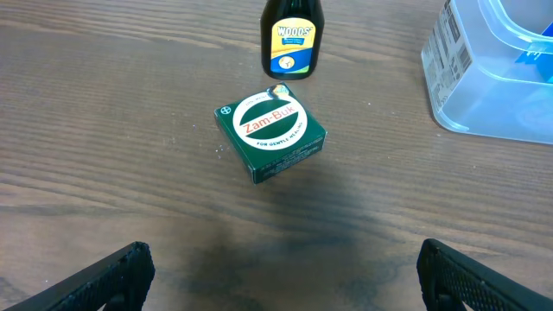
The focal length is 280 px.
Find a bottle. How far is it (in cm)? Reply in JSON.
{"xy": [292, 18], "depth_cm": 21.9}
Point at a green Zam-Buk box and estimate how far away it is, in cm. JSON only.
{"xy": [275, 133], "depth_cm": 20.9}
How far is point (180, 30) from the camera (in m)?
0.31
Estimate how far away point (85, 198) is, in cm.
20.4
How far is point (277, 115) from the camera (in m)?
0.22
